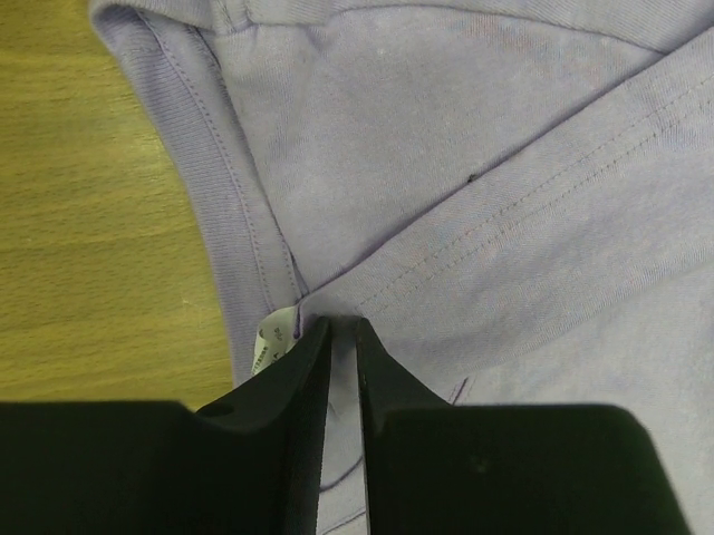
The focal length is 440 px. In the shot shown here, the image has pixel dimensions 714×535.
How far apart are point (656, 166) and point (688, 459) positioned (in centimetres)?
12.9

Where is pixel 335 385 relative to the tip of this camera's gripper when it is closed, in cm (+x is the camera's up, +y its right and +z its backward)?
(-2.2, -0.3, -1.0)

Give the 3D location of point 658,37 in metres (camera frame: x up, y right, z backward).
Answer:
(0.070, 0.089, -0.129)

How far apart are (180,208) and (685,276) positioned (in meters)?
0.18

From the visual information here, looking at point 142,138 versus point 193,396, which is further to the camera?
point 193,396

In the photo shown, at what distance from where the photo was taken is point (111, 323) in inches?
5.78

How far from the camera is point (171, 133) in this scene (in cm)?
12.9

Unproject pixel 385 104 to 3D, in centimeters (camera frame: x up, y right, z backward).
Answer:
(5.0, 0.8, -13.0)

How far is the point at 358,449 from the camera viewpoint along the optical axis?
0.17 metres

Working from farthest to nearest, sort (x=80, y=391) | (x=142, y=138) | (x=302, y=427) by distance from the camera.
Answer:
(x=80, y=391), (x=142, y=138), (x=302, y=427)

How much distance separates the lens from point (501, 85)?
131 millimetres

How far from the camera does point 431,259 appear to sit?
0.14m

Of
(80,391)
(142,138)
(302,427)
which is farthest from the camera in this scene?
(80,391)

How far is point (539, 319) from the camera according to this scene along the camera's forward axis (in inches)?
6.13

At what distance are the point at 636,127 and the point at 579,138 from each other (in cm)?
1.8

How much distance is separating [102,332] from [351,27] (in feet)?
0.41

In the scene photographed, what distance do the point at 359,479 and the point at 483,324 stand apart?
0.265 ft

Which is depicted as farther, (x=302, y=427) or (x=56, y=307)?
(x=56, y=307)

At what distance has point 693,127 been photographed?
13.7 centimetres

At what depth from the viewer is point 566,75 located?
0.13m

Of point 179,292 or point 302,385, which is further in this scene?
point 179,292

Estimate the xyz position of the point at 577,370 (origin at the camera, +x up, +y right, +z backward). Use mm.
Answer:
(-38, 84, -168)

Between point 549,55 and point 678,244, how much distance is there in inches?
3.16

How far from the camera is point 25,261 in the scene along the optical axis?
138mm

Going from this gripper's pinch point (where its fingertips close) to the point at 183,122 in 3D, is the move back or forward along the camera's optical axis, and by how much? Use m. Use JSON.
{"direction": "back", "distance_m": 0.021}

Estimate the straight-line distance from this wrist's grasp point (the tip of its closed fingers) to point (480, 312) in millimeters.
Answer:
48

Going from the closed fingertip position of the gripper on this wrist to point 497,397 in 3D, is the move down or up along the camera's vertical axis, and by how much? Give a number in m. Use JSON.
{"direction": "down", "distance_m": 0.030}
